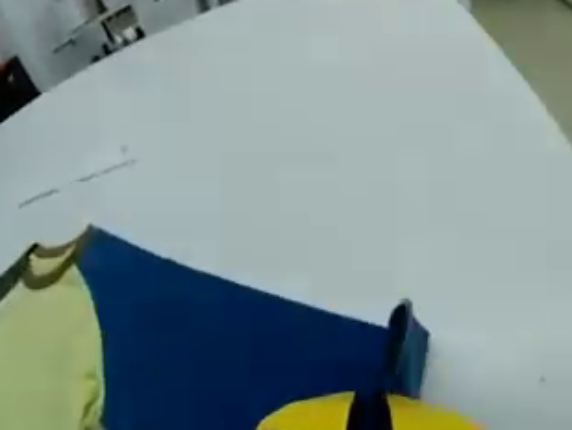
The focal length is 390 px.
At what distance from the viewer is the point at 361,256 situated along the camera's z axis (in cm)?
25.9

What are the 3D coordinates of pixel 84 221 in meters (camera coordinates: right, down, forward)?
(-0.246, 0.008, 0.431)

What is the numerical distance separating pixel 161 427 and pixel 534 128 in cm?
36.3

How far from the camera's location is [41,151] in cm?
68.7

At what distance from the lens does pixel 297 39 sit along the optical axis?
550 mm

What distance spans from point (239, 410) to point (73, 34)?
2907mm

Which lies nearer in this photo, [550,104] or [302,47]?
[302,47]

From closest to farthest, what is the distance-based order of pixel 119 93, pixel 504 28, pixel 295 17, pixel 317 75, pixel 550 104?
1. pixel 317 75
2. pixel 295 17
3. pixel 119 93
4. pixel 550 104
5. pixel 504 28

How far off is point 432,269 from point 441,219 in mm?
41

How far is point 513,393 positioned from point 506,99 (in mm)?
265

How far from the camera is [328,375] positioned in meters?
0.21

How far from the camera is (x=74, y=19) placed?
2.21 m

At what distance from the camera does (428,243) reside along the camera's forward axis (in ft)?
0.81

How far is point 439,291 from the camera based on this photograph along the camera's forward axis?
0.22 metres

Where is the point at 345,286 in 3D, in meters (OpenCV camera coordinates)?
(0.038, 0.046, 0.249)

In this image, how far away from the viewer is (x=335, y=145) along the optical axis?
34.6 centimetres

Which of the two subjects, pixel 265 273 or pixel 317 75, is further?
pixel 317 75

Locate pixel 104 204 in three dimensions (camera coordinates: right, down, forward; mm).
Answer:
(-219, -12, 436)

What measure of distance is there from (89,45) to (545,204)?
10.767 ft

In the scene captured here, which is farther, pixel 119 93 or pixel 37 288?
pixel 119 93

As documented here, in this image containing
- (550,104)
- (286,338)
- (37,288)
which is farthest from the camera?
(550,104)

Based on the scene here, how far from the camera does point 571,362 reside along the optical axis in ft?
0.52

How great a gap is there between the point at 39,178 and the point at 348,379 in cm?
62.8
